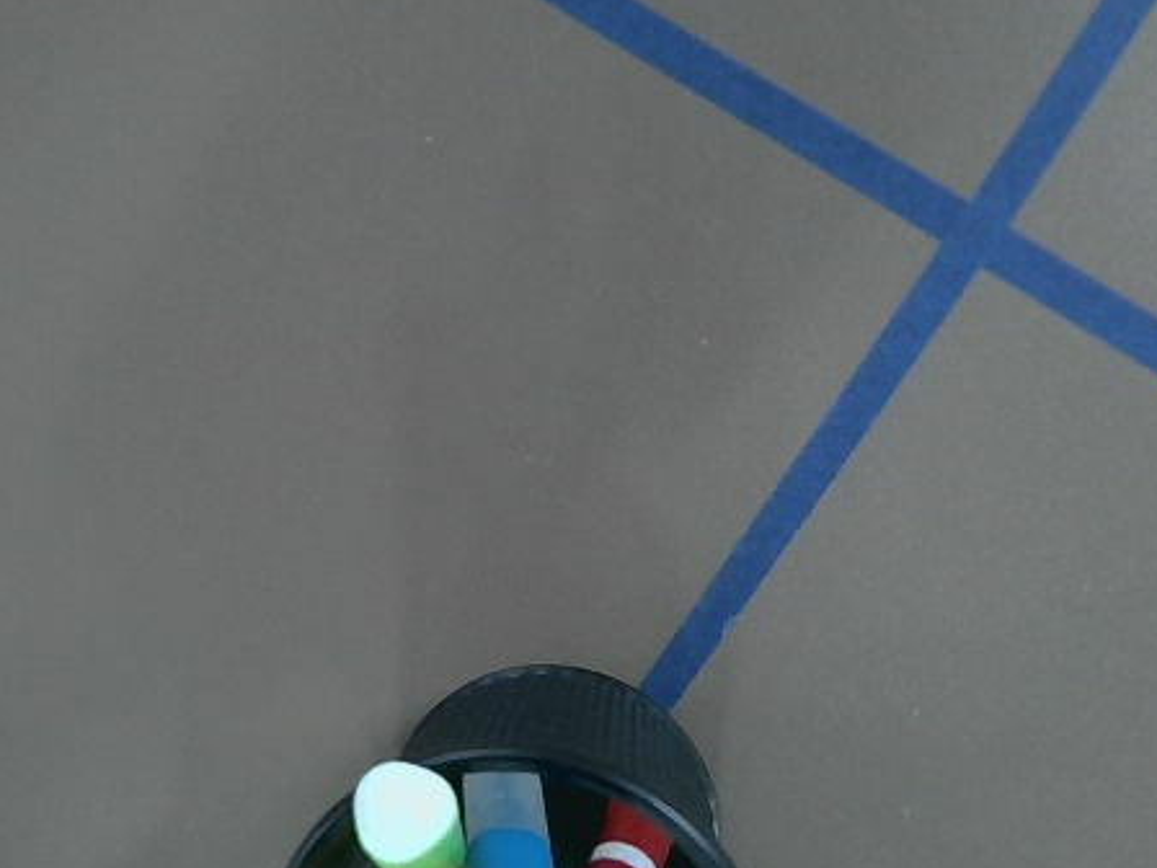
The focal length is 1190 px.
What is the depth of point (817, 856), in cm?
28.8
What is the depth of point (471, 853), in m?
0.21
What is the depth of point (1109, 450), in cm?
26.5
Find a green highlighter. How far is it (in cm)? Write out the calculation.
Location: (409, 833)
Edge pixels: (357, 835), (463, 835)
Size in pixels = 463 - 357 = 106 px
Real size ≈ 1.7 cm
Depth = focal length × real size / size in pixels = 1190 × 1.7 / 106 = 19.1 cm
